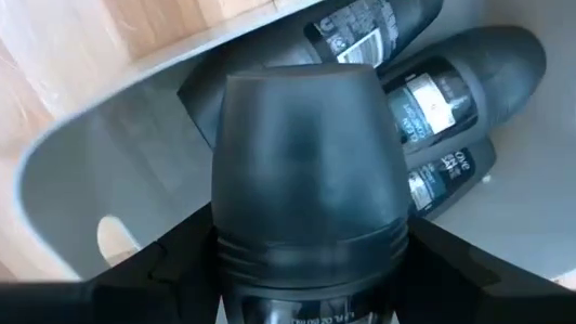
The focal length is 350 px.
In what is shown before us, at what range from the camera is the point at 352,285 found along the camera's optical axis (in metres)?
0.07

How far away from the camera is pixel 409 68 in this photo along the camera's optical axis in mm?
148

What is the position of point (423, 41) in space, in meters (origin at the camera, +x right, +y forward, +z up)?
(0.063, 0.165, 0.056)

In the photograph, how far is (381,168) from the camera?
0.07 m

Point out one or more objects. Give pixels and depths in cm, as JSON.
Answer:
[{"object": "grey bin", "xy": [63, 173], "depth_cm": 16.8}]

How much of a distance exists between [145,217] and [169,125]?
0.06 meters

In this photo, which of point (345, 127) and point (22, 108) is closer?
point (345, 127)

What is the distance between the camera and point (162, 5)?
144 mm

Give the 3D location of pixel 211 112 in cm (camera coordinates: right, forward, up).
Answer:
(-2.9, 13.2, 1.9)

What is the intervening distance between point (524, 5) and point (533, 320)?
0.15m

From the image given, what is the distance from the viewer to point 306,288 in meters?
0.07

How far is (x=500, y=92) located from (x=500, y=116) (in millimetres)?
11

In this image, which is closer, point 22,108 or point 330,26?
point 330,26

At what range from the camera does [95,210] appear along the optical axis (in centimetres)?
18.3

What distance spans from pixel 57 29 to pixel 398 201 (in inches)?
5.81

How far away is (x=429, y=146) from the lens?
151 mm

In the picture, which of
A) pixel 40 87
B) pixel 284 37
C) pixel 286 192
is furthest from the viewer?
pixel 40 87

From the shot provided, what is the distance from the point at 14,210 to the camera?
172mm
